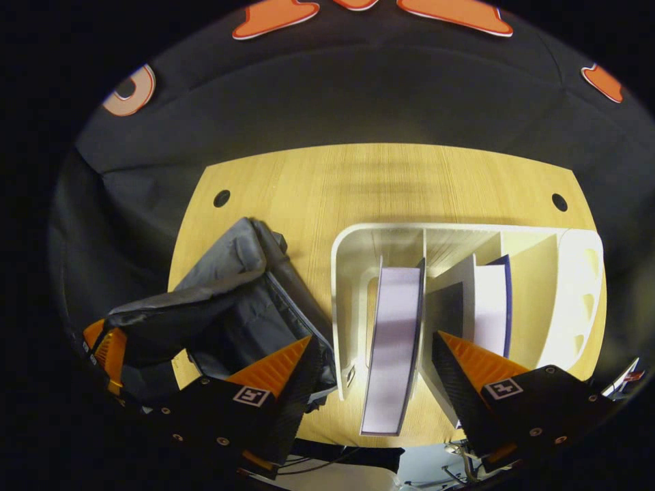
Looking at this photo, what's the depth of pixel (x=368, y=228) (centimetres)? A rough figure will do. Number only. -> 19
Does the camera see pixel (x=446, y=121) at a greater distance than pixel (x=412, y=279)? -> Yes.
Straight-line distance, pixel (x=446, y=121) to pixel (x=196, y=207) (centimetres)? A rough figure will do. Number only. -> 66
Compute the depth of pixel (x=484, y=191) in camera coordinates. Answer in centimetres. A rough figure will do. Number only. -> 36
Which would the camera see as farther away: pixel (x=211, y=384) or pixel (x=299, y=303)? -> pixel (x=299, y=303)
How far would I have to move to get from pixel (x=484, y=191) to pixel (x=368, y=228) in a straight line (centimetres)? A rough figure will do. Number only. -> 35
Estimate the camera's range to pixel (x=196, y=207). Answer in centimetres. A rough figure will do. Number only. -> 53
